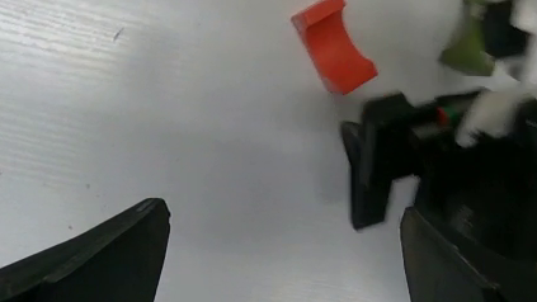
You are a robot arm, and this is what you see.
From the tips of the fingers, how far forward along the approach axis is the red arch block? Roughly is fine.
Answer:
~18cm
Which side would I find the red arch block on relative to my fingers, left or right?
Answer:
Right
